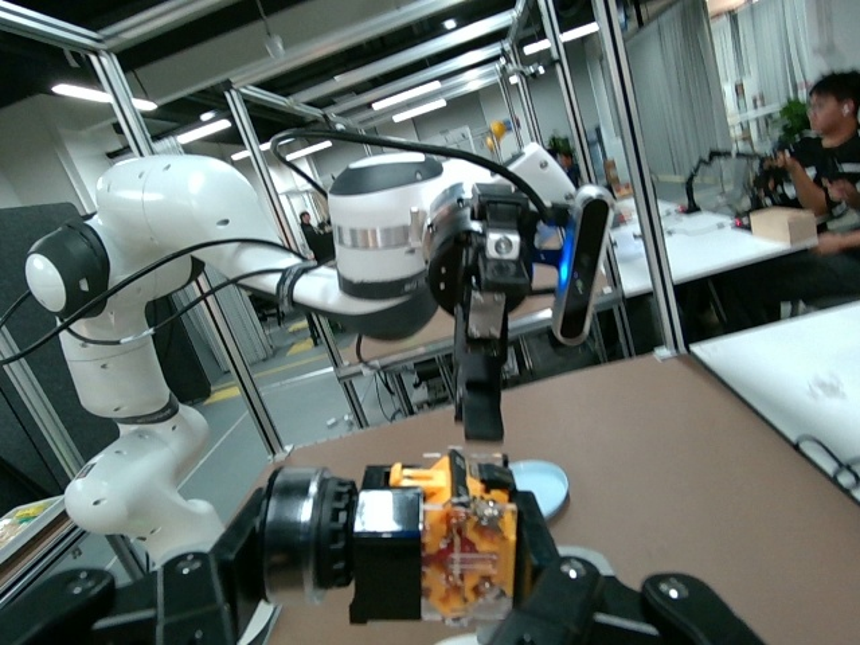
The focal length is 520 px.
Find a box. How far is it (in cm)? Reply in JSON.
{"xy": [781, 225], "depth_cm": 206.5}
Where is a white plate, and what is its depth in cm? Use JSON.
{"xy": [542, 477], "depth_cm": 98.6}
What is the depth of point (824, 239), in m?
2.034
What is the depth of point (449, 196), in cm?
35.8
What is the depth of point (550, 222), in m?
0.320
